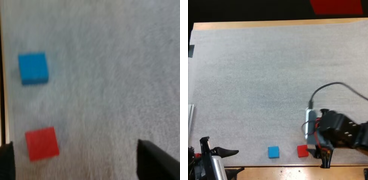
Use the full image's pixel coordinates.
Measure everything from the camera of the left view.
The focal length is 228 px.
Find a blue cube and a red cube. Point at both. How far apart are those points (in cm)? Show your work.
Blue cube: pixel (33, 67), depth ≈ 32.6 cm
Red cube: pixel (41, 143), depth ≈ 30.1 cm
Difference in the image plane ≈ 10.4 cm
Depth difference = 32.6 - 30.1 = 2.5 cm
Distance = √(difference in the image plane² + depth difference²) = √(10.4² + 2.5²) = 10.7 cm
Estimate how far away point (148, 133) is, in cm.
36.2
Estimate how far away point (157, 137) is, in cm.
36.2
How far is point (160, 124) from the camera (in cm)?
36.8
